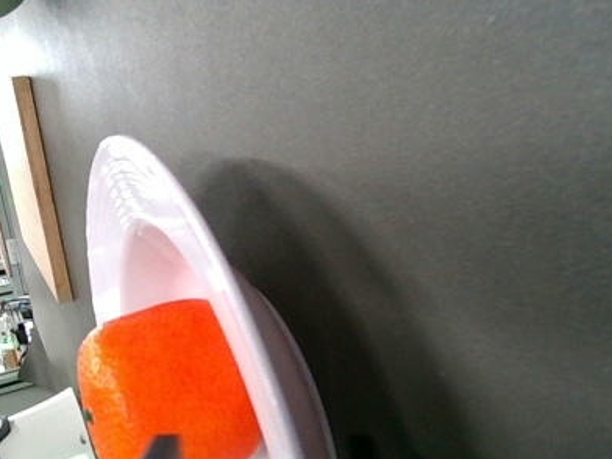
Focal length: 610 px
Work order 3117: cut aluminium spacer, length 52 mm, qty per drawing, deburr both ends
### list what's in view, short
bowl, orange fruit, wood-edged board, dark grey surface, cluttered background

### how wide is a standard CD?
A standard CD is 120 mm in diameter.

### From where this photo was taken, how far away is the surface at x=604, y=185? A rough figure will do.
9 centimeters

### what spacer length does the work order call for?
52 mm

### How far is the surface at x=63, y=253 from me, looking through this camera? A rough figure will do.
63 centimeters

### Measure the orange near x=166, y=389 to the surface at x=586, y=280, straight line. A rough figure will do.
13 centimeters

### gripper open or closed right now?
looks open, dark tips are apart

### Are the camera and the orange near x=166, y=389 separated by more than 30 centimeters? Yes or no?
no

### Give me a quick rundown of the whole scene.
A pale pinkish-white bowl holding a bright orange fruit sits on a dark grey surface and casts a shadow. A pale board with a wooden edge is off to the left, with a cluttered area behind it. The view is tilted and the fruit is cut off by the bottom of the frame.

